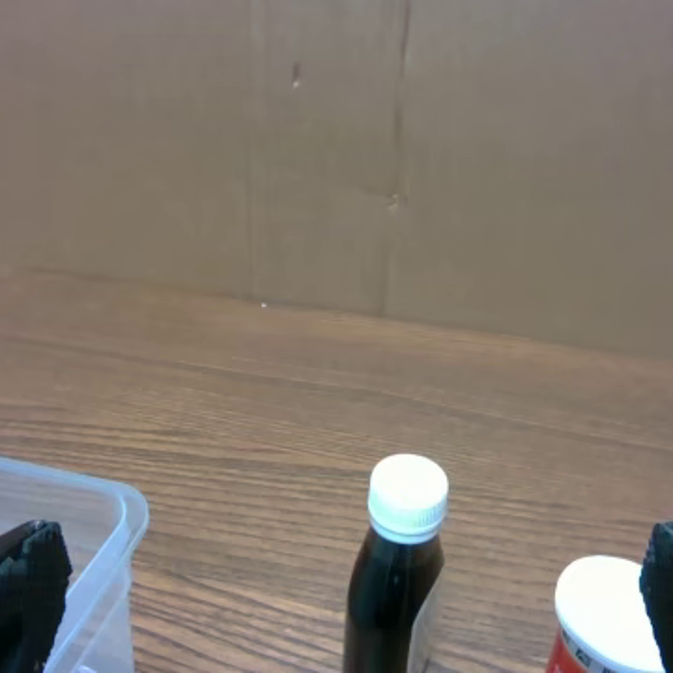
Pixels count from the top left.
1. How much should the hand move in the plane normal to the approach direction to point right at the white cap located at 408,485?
Move the gripper 1.8 cm to the right and 4.2 cm down.
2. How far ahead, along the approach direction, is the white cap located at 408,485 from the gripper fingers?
About 7.0 cm, forward only.
